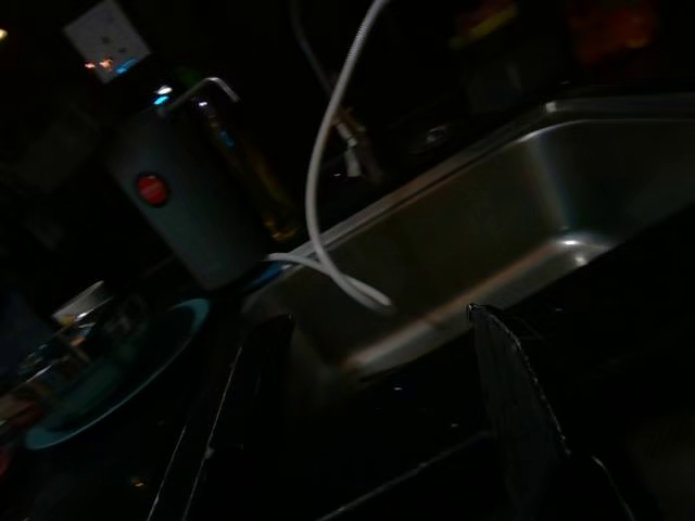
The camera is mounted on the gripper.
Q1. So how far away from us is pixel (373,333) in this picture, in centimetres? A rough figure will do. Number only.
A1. 56

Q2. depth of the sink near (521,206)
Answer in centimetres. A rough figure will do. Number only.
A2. 53

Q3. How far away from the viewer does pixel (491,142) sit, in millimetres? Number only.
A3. 519

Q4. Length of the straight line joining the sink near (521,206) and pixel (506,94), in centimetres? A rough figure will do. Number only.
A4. 17

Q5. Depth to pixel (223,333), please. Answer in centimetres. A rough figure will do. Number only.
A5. 47

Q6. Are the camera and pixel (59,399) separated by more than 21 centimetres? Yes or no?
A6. yes

